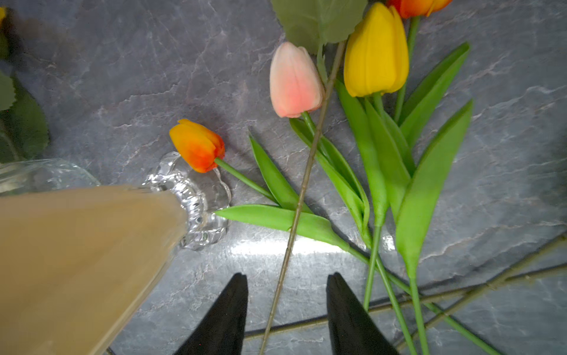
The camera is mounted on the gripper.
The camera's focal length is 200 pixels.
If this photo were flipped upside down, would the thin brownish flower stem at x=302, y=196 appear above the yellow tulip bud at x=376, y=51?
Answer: Yes
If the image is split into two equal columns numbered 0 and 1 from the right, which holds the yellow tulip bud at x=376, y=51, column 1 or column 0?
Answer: Column 0
